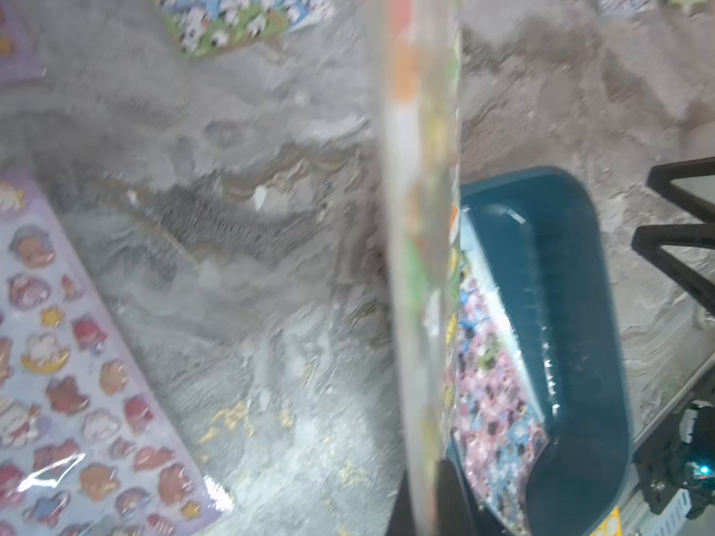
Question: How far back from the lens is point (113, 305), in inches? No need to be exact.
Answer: 9 in.

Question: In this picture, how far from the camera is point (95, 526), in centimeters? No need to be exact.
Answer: 24 cm.

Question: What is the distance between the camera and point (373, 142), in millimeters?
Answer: 285 mm.

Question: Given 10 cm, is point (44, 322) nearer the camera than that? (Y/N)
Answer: N.

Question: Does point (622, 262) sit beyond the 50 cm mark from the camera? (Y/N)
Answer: N.

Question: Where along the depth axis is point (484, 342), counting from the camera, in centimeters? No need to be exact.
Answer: 31 cm.

